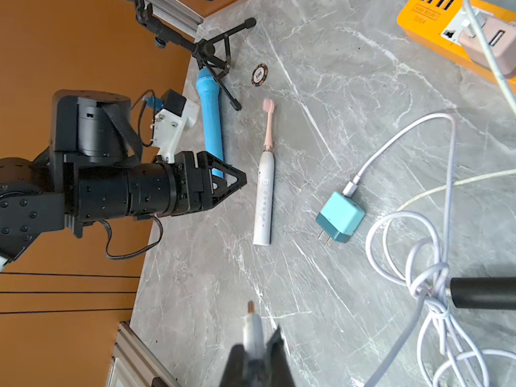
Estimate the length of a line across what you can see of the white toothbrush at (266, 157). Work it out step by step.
Physical span: about 21.7 cm
Endpoints: (261, 245), (271, 99)
Span in pixels = sqrt((271 - 261)^2 + (245 - 99)^2) = 146 px
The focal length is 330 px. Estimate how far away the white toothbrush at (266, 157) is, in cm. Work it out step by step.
Depth = focal length * physical span / span in pixels = 330 * 21.7 / 146 = 49.0 cm
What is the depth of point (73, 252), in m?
0.72
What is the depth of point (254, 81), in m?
0.61
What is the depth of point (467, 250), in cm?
30.9
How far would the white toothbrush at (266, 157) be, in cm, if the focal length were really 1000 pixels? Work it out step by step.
Depth = focal length * physical span / span in pixels = 1000 * 21.7 / 146 = 148.6 cm
